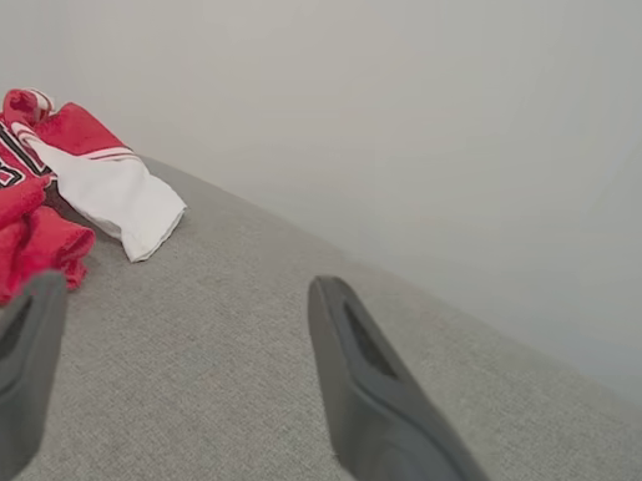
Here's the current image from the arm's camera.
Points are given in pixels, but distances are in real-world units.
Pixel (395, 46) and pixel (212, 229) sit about 11 inches from each other.
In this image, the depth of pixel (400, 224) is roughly 27 inches.
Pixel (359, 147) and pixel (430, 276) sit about 6 inches from each other.
